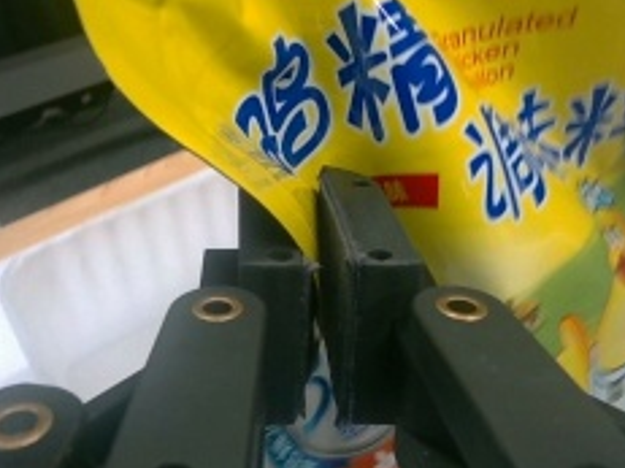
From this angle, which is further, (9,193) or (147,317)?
(9,193)

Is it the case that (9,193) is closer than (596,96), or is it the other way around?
(596,96)

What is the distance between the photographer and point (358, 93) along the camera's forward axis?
0.325ft

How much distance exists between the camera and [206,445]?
5.3 centimetres

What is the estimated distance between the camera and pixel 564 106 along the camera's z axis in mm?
118

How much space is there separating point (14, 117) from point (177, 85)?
6.505 feet

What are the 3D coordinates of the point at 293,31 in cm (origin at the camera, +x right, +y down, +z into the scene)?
(-0.3, -3.2, 9.3)

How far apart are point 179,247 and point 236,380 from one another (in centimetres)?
20.9

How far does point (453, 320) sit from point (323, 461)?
43 mm

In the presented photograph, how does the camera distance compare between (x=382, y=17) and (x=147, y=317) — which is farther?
(x=147, y=317)

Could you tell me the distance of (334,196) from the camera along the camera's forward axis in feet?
0.32

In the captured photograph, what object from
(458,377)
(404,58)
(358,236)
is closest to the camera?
(458,377)

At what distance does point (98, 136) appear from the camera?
76.08 inches

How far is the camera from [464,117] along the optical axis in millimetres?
116

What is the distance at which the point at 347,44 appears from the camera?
3.76 inches

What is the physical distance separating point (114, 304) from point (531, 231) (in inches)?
7.53

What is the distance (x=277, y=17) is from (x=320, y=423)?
67 mm

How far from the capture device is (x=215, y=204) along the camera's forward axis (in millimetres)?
267

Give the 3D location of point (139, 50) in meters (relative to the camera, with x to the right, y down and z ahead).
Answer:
(-0.026, -0.027, 0.085)

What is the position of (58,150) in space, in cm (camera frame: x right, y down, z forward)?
(-82.7, -27.2, 184.6)

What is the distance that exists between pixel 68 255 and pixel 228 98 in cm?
16.4

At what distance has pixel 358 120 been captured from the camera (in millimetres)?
102

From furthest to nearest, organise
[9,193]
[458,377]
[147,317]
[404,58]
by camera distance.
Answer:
[9,193], [147,317], [404,58], [458,377]
